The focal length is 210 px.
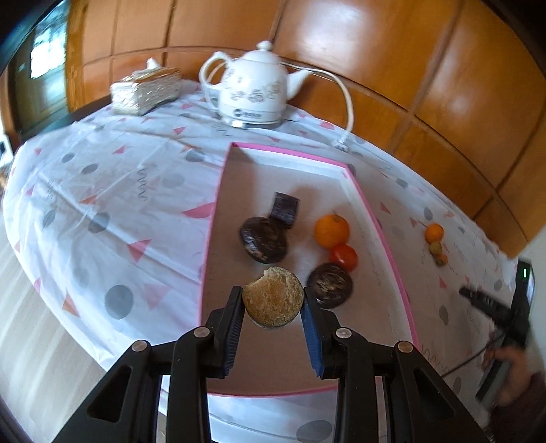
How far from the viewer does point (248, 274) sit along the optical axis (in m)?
0.18

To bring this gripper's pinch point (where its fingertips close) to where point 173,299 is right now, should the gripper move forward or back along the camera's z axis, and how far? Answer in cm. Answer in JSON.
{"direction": "forward", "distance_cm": 2.1}

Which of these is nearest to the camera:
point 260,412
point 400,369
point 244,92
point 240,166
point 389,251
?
point 400,369

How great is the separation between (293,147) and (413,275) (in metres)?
0.27

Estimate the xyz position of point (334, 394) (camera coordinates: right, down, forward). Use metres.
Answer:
(0.052, 0.129, 0.130)

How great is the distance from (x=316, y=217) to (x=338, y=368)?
0.664 ft

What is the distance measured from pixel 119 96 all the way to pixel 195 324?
1.740ft

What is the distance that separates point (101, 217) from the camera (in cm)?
17.6

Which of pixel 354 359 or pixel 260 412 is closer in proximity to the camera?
pixel 354 359

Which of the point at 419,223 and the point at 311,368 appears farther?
the point at 419,223

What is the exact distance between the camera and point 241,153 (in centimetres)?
28.1

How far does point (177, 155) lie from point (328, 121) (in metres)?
0.36

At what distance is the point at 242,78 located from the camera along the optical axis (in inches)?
12.11

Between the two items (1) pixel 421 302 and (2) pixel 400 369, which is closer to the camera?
(2) pixel 400 369

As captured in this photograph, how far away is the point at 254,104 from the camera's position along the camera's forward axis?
341 millimetres

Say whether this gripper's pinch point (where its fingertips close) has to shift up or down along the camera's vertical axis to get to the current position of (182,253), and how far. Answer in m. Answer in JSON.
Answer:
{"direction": "up", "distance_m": 0.020}

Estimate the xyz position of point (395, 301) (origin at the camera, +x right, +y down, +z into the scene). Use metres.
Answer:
(0.126, 0.065, 0.180)

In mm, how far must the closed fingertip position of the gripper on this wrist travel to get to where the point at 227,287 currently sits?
53

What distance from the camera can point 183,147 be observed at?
0.28 meters

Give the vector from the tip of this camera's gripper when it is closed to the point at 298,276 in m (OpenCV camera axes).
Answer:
(0.026, 0.002, 0.061)

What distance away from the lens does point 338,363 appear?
0.208 ft

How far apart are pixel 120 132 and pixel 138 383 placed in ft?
1.44

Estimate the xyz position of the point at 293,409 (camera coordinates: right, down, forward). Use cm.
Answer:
(1.7, 13.2, 12.0)

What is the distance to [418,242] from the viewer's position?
0.972ft

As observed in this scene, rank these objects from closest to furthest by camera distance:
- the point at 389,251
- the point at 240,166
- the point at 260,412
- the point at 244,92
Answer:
the point at 260,412 → the point at 389,251 → the point at 240,166 → the point at 244,92

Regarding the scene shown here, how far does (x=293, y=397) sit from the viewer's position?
0.411 feet

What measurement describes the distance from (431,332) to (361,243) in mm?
155
